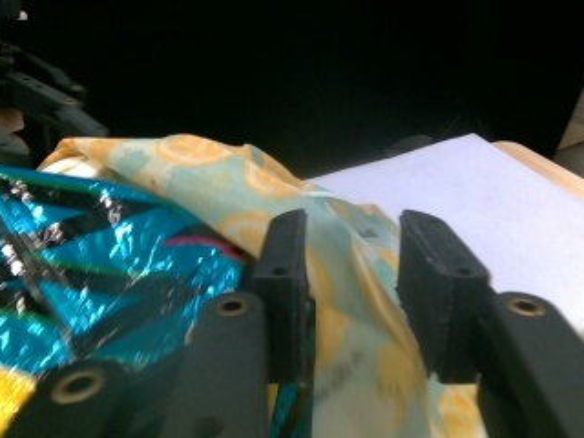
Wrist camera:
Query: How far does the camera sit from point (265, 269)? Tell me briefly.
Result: Roughly 77 mm.
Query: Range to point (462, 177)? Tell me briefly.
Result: Approximately 435 mm.
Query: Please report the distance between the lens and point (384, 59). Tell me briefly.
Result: Somewhere near 1260 mm.
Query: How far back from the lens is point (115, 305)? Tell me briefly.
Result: Somewhere near 133 mm.
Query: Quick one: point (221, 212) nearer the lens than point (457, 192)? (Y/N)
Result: Y
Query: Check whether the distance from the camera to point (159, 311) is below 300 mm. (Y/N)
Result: Y
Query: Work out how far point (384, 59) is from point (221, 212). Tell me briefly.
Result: ~1277 mm
